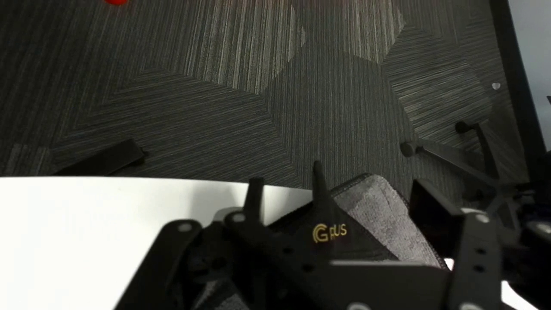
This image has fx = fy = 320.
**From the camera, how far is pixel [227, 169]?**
92.1 centimeters.

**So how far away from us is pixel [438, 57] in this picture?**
143.9 centimeters.

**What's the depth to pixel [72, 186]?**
15.5 centimeters.

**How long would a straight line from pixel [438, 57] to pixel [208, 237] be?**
159.9 centimeters.

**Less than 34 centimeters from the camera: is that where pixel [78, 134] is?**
No.

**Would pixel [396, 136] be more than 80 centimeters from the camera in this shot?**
Yes.

